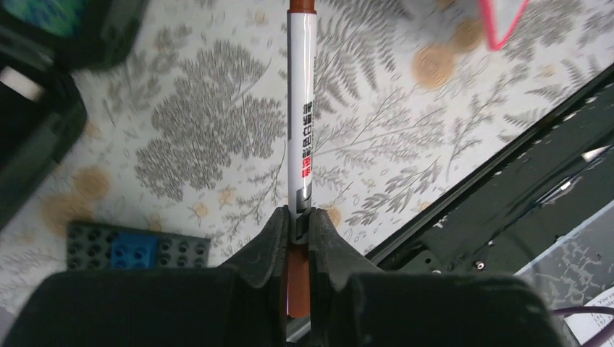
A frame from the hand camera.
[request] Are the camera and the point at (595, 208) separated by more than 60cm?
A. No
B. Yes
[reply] A
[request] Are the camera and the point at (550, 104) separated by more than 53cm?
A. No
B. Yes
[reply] A
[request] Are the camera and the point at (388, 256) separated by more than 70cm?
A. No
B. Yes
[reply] A
